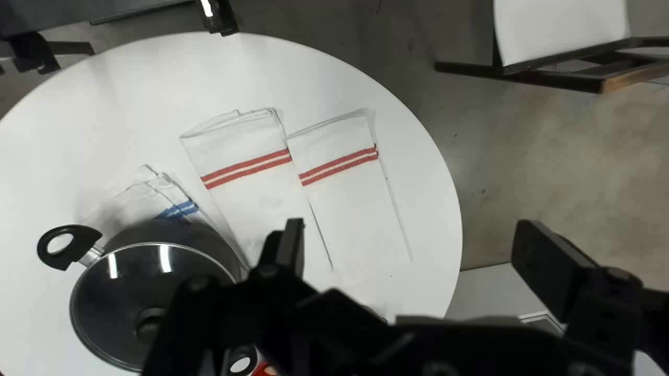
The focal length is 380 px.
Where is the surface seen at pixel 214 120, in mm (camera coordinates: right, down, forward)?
(-192, -109, 606)

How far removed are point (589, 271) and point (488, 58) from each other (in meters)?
1.480

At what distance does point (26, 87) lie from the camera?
1.168 m

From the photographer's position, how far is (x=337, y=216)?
2.310ft

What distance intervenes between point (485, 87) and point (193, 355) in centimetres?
155.9

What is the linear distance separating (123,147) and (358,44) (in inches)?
36.96

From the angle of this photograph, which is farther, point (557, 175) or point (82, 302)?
point (557, 175)

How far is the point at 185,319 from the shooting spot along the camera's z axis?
9.4 centimetres

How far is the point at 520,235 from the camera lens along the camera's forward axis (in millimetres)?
157

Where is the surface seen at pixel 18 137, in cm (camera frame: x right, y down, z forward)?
(-46.5, -7.7, 56.2)

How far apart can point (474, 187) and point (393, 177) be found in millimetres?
1026

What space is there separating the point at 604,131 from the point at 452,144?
27.15 inches

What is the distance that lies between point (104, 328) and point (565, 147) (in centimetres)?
172.1

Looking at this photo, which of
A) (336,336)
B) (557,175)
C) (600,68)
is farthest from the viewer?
(557,175)

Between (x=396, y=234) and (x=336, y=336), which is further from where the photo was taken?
(x=396, y=234)

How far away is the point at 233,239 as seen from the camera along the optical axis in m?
0.683

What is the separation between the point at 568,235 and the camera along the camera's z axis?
180.1 cm

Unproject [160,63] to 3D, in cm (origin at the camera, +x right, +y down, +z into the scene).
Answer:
(-25.7, -18.5, 56.3)

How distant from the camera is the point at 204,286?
10.4 centimetres

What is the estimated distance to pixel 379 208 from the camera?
0.714 metres

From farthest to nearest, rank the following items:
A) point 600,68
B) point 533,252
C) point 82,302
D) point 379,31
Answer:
point 379,31 > point 600,68 > point 82,302 > point 533,252

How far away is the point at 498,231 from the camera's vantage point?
171.6cm

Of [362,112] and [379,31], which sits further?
[379,31]
